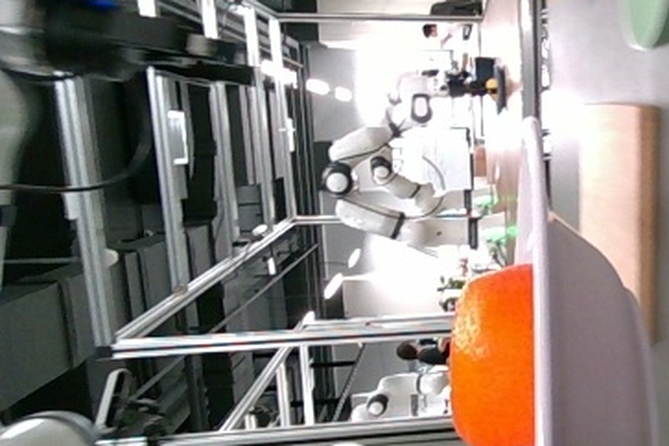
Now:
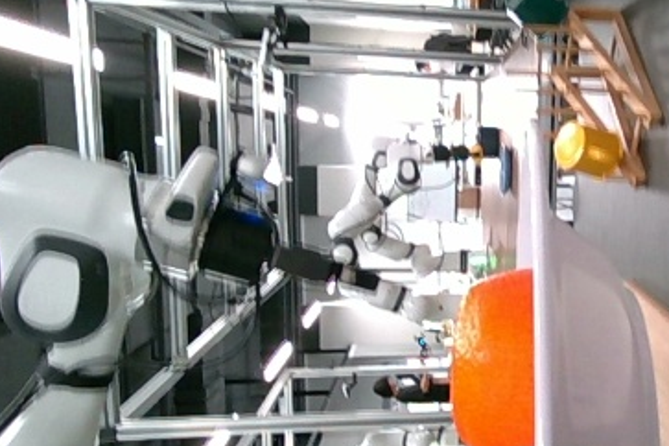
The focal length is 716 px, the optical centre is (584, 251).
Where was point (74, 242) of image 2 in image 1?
out of view
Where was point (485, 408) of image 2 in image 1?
moved
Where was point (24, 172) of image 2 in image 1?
out of view
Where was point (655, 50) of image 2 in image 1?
out of view
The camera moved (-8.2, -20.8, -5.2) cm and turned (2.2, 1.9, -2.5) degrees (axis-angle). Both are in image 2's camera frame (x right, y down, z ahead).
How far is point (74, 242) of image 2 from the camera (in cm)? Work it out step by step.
Match in image 1: out of view, so can't triangulate
Depth ≈ 65.8 cm
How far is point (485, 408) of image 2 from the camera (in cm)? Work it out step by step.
Match in image 1: it moved, so can't triangulate
Depth ≈ 21.5 cm
